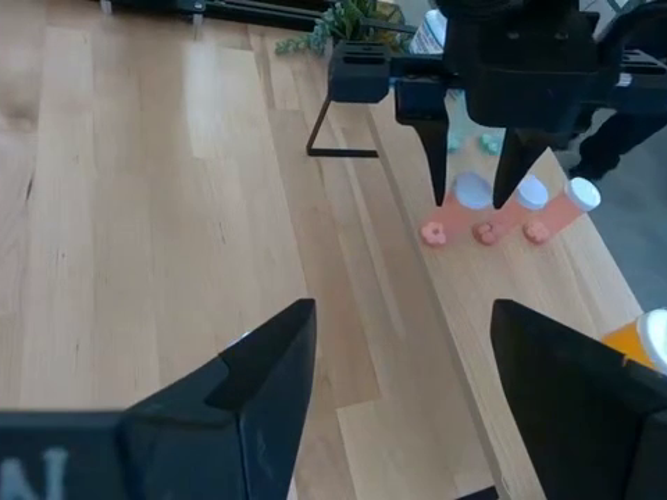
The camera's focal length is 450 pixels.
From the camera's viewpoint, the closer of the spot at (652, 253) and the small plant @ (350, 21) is the small plant @ (350, 21).
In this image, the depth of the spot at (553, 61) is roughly 173 mm.
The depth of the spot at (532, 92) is 180 mm.
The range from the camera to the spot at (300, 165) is 534 mm.
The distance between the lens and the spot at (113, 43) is 542 mm.
